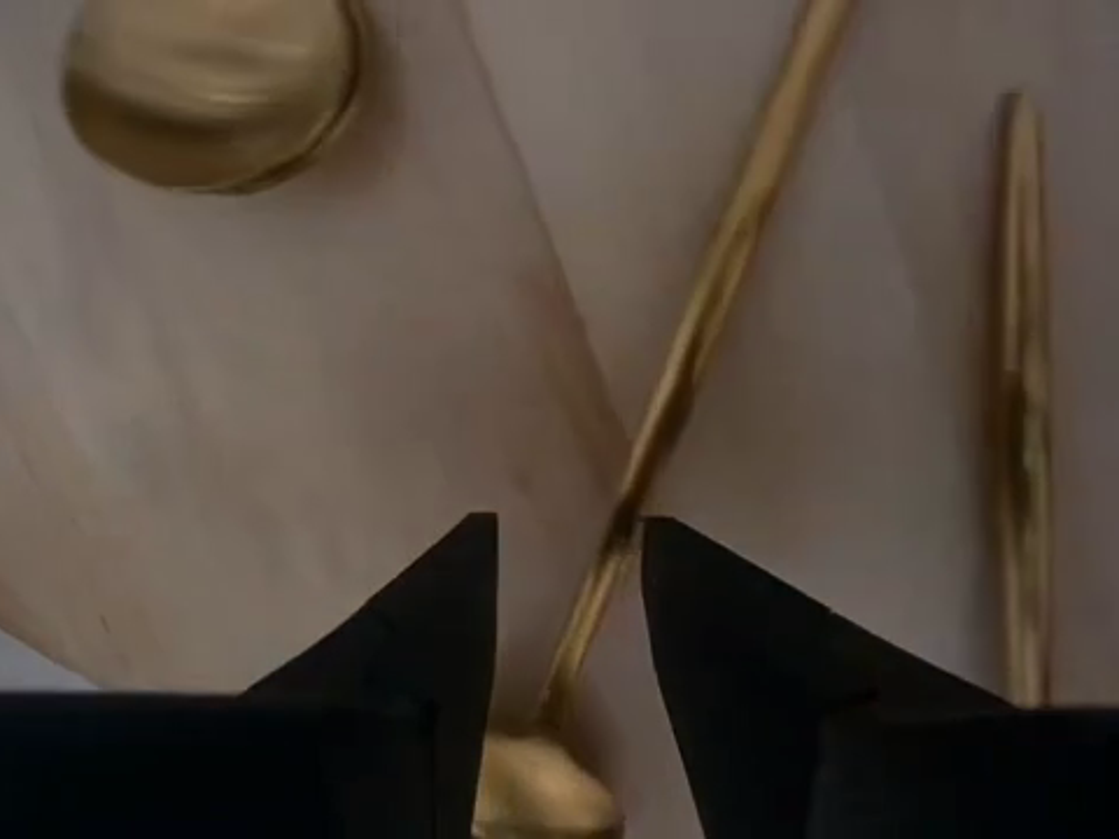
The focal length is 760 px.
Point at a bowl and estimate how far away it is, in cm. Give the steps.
Position in the image: (217, 85)
Edge pixels: (64, 96), (353, 96)
Apparent span = 353 - 64 = 289 px
Physical span ≈ 3.8 cm
Depth = focal length * physical span / apparent span = 760 * 3.8 / 289 = 10.0 cm
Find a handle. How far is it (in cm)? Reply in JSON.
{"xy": [1024, 399], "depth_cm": 10.9}
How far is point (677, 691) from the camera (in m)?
0.090
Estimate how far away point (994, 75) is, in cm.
10.1
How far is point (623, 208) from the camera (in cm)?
11.3
